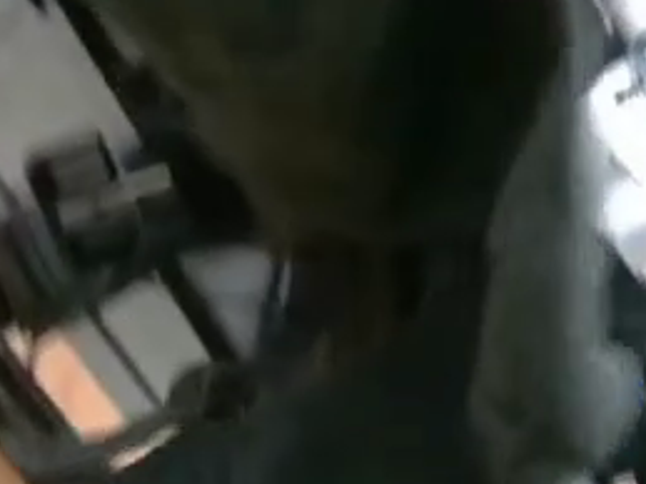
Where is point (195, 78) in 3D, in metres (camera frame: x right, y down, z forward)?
(-0.023, -0.030, 0.151)

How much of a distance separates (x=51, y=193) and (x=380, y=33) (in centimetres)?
22.5

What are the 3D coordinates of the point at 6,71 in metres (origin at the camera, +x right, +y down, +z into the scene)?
(-1.099, -0.589, 2.896)

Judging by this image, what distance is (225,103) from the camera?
0.504 feet

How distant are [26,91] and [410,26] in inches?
120.03

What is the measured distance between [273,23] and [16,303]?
574 millimetres

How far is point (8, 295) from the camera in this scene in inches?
25.98

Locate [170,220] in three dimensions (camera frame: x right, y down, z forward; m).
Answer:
(-0.064, -0.008, 0.345)

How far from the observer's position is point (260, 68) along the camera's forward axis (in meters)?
0.147

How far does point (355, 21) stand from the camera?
13.8cm

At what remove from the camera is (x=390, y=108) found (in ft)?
0.482

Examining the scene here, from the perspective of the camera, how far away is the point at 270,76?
147mm

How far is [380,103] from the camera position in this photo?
0.147 m

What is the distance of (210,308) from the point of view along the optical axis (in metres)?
1.081

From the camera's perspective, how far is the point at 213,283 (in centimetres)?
110.8
